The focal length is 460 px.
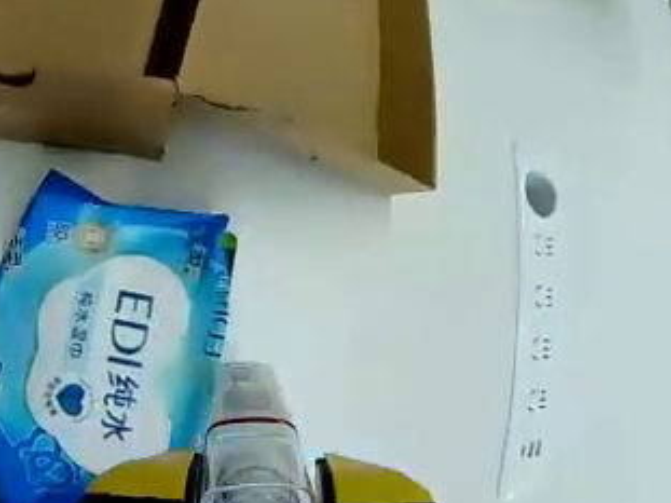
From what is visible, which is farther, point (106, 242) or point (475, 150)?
point (475, 150)

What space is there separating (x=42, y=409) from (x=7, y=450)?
0.03m

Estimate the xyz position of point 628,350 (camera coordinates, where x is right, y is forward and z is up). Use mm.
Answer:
(317, 407, -104)

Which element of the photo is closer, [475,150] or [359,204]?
[359,204]

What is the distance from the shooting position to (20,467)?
6.41 inches

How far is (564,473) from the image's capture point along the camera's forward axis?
349mm

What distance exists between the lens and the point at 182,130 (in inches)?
10.10

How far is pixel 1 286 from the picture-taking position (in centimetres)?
18.1

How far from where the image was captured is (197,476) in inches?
3.79

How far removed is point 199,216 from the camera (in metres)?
0.22

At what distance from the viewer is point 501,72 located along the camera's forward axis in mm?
380

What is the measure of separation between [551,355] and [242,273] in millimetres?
267

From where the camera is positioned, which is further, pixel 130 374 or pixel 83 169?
pixel 83 169

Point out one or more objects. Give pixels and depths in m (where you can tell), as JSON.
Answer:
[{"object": "white power strip", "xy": [536, 314], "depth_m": 0.350}, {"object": "counter", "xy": [413, 314], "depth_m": 0.302}, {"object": "wipes pack", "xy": [106, 357], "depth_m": 0.192}, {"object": "small clear bottle", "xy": [251, 497]}]

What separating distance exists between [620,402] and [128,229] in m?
0.48

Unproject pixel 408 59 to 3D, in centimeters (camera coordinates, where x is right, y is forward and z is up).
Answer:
(5.4, 29.2, 13.0)

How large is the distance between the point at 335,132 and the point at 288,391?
0.15 m

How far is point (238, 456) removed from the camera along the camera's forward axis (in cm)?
10.3
